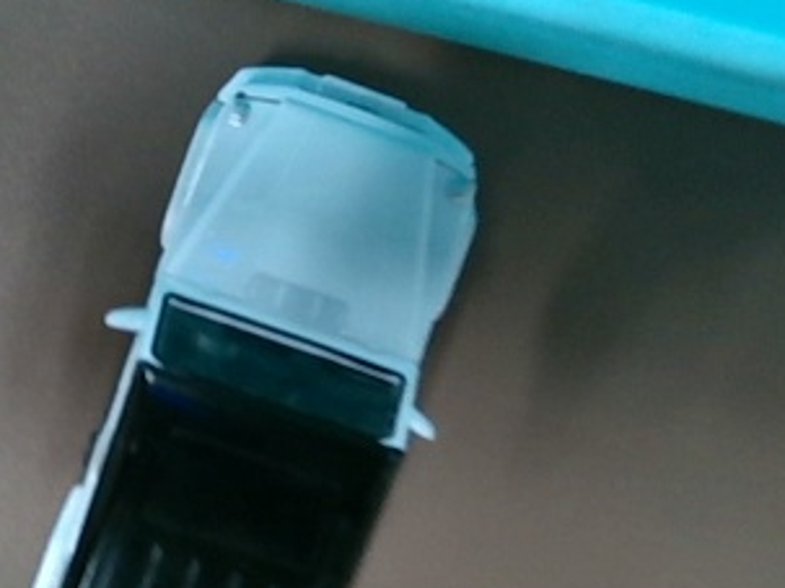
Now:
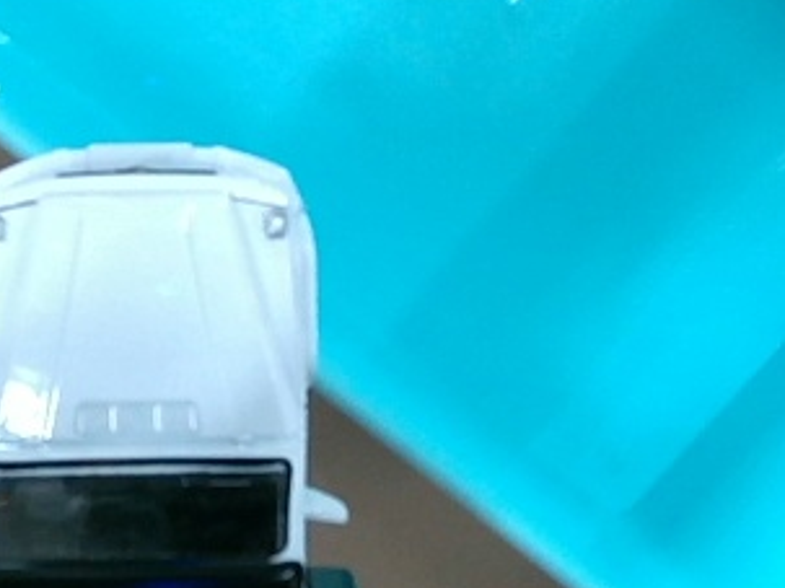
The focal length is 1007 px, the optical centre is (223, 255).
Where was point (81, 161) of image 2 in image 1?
moved
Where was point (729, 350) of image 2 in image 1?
out of view
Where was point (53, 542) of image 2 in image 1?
moved
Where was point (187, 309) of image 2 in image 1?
moved
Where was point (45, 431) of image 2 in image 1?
moved
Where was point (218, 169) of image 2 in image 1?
moved
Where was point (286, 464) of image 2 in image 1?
moved
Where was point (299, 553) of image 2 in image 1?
moved
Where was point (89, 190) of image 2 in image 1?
moved
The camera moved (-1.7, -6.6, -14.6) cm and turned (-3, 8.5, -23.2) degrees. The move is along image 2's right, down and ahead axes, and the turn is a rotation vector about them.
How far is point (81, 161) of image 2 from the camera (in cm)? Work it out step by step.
Same point in image 1: it moved, so can't triangulate
Depth by eye ≈ 14.8 cm
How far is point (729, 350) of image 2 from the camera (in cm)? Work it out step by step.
Same point in image 1: out of view, so can't triangulate
Depth by eye ≈ 34.6 cm
